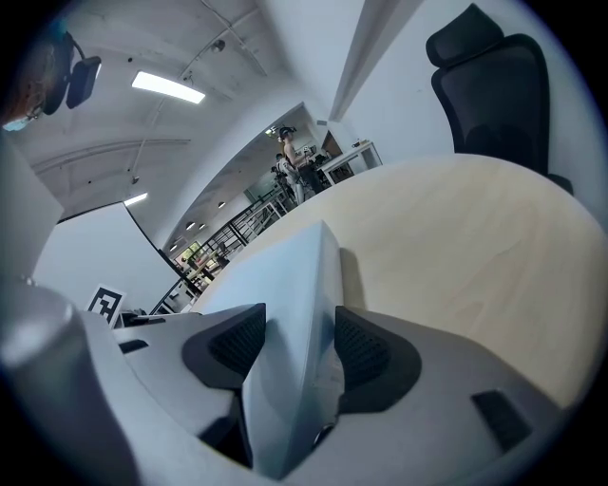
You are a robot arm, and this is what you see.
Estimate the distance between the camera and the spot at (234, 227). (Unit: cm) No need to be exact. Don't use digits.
four hundred three centimetres
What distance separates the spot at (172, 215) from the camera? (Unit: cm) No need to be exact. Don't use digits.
three hundred eighty-nine centimetres
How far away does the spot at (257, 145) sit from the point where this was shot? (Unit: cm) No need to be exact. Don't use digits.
four hundred thirteen centimetres
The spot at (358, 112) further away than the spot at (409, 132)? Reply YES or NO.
YES
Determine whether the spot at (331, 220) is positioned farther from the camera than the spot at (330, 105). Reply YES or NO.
NO
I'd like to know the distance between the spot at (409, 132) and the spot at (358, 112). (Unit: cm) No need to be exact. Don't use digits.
ninety-two centimetres
